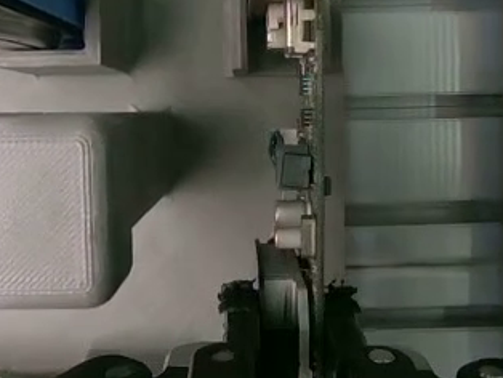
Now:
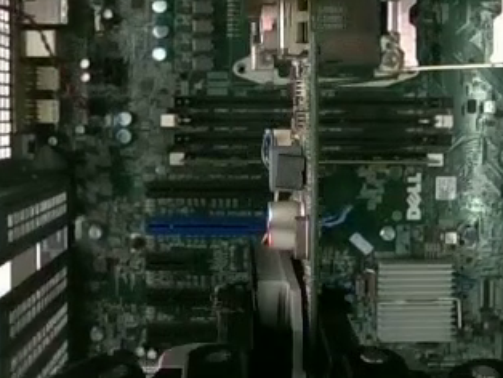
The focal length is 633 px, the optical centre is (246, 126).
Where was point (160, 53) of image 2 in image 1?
out of view
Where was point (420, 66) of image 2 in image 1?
out of view
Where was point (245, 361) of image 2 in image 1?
on the gripper
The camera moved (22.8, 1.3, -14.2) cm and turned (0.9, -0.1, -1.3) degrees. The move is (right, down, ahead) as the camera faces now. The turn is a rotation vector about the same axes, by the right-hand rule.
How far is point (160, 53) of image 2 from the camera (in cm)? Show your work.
Match in image 1: out of view, so can't triangulate
Depth by eye ≈ 34.8 cm
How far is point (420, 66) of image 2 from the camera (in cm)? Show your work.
Match in image 1: out of view, so can't triangulate
Depth by eye ≈ 34.0 cm
